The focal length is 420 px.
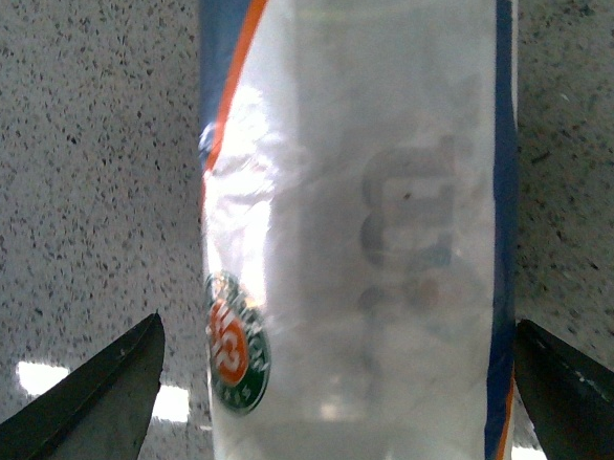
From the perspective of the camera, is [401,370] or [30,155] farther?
[30,155]

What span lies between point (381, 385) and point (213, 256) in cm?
4.1

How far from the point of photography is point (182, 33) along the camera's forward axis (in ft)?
0.495

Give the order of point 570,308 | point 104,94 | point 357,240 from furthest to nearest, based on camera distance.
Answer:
point 104,94, point 570,308, point 357,240

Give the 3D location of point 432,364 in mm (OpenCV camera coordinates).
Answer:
(23, 25, 77)

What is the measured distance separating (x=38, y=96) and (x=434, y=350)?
17.8 centimetres

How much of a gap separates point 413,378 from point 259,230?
3.9 centimetres

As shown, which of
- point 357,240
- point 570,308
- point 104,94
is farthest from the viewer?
point 104,94

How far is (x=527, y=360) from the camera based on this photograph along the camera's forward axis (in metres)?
0.094

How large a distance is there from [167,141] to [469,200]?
0.117 m

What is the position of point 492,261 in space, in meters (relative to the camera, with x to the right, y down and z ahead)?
(0.035, 0.006, 0.079)

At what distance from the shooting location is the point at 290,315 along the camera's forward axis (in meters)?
0.076

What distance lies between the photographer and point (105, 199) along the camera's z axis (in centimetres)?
16.3

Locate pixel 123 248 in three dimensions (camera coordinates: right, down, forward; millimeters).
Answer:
(-73, 7, 162)

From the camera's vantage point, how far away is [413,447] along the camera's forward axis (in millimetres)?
77

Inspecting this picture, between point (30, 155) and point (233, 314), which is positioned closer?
point (233, 314)

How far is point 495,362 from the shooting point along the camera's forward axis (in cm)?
8.1

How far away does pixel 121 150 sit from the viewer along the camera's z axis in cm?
16.0

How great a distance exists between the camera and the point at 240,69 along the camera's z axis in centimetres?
7.7

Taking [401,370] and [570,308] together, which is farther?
[570,308]

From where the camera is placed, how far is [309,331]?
0.248 ft

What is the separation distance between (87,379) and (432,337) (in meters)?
0.063
